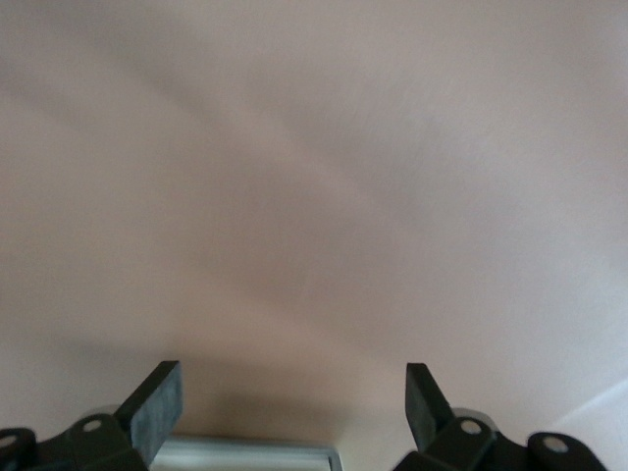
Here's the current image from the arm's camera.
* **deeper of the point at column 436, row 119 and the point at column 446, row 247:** the point at column 446, row 247
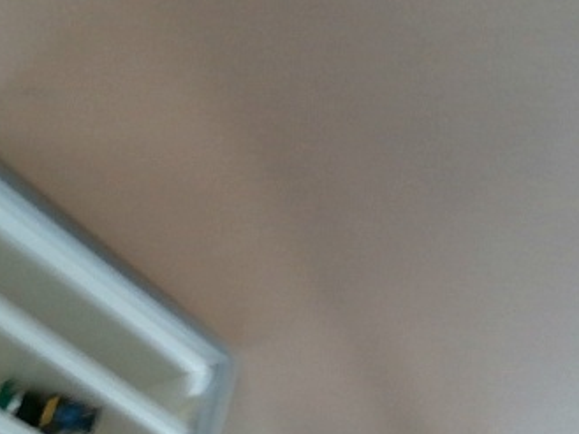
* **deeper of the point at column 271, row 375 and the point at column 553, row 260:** the point at column 271, row 375
